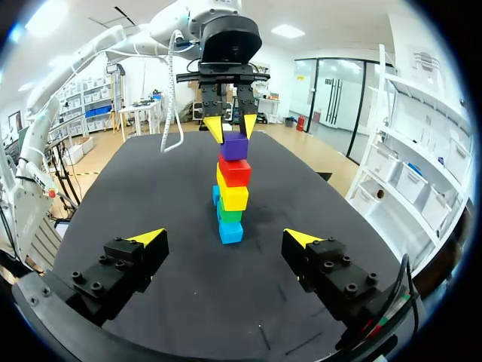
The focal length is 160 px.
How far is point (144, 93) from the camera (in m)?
3.34
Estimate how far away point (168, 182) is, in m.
0.36
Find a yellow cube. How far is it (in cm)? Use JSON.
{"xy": [235, 196], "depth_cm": 20.8}
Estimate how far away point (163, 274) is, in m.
0.17
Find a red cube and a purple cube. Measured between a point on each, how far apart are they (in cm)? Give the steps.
Red cube: at (236, 171), depth: about 20.7 cm
Purple cube: at (235, 146), depth: about 20.2 cm
Offset in the image plane: about 3.2 cm
Depth offset = 20.7 - 20.2 = 0.5 cm
Total distance = sqrt(offset in the image plane^2 + depth offset^2) = sqrt(3.2^2 + 0.5^2) = 3.2 cm
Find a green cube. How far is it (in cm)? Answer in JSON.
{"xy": [228, 216], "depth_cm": 22.8}
